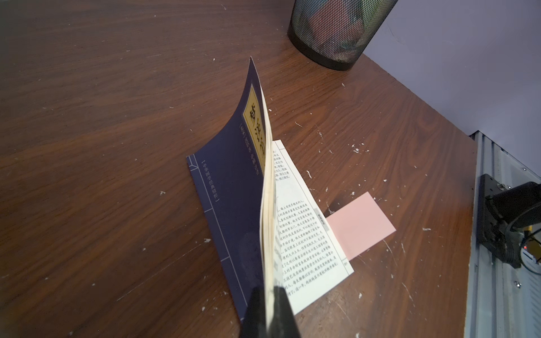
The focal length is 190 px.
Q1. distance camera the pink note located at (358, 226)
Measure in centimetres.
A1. 24.5 cm

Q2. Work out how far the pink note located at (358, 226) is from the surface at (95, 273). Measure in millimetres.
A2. 270 mm

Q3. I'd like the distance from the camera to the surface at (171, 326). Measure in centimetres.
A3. 14.7 cm

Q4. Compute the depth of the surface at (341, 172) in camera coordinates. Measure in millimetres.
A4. 279 mm

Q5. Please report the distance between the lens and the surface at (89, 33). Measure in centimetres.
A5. 26.3 cm

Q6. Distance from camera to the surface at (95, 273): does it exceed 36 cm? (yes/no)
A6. no

